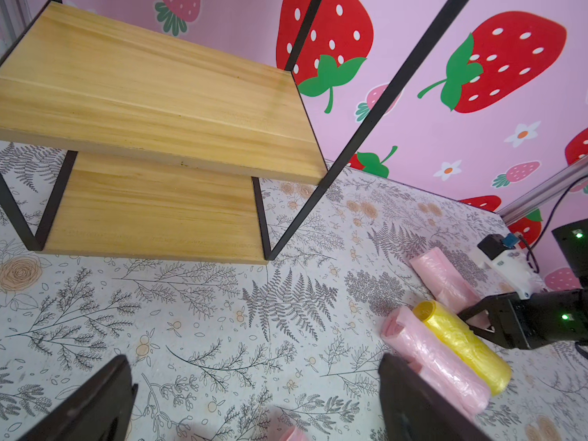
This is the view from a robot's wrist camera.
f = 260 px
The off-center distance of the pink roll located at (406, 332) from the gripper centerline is 19.7 cm right.
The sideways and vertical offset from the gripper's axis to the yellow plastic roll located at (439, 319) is 26.1 cm right and 20.9 cm down.
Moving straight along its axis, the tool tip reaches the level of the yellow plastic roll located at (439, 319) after 21.2 cm.
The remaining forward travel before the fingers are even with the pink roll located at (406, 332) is 18.6 cm.
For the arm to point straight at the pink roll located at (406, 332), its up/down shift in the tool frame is 20.4 cm down.
